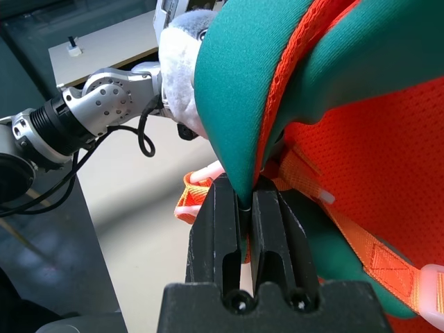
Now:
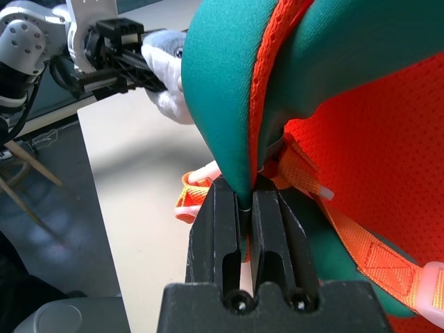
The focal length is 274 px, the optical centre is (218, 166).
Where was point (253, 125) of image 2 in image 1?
moved
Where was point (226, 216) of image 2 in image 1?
on the gripper
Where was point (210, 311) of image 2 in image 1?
on the gripper
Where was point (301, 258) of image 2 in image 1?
on the gripper
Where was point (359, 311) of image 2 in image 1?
on the gripper
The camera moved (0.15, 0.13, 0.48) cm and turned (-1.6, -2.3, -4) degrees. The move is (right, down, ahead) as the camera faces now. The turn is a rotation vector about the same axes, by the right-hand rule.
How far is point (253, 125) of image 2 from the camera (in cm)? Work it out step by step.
Same point in image 1: it moved, so can't triangulate
Estimated depth ≈ 9.0 cm
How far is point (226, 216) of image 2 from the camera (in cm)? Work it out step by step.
Same point in image 1: it moves with the camera, so can't triangulate
Estimated depth ≈ 9.0 cm
